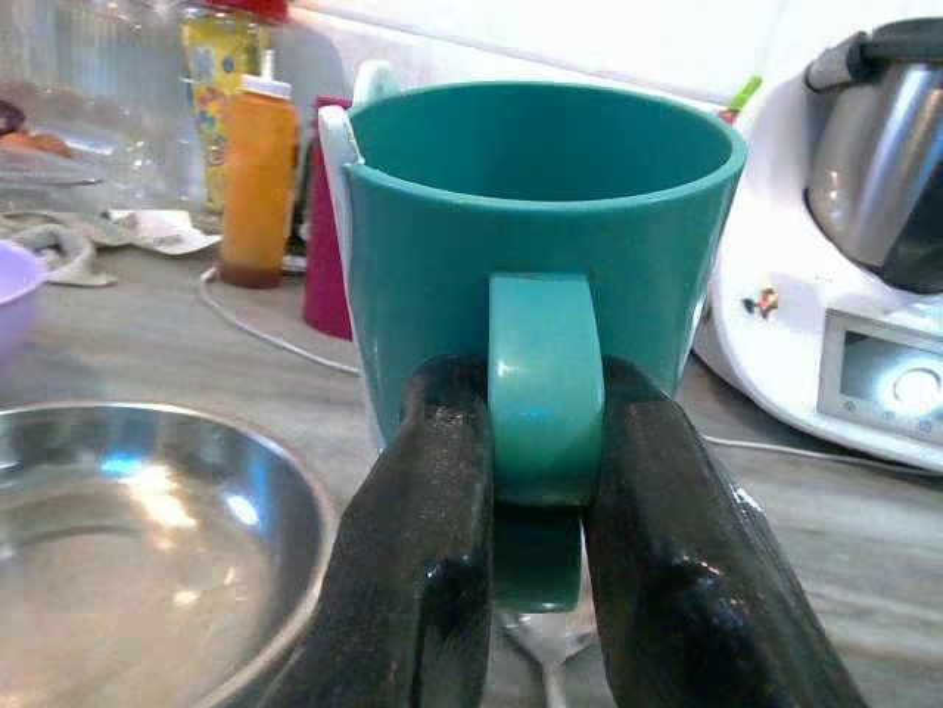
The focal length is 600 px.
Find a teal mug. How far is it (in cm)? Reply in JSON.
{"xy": [528, 227], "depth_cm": 8.3}
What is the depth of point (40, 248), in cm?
43.4
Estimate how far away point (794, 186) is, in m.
0.508
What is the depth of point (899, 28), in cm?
44.7
